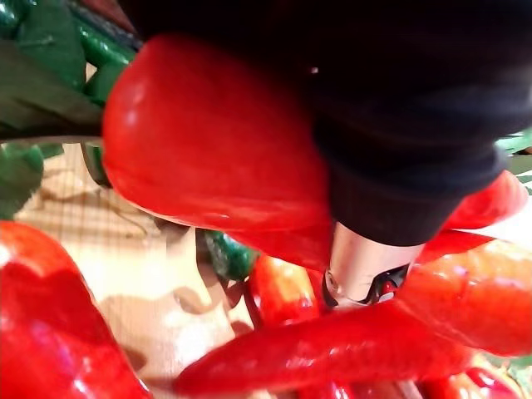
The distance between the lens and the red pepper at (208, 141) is 3 inches.
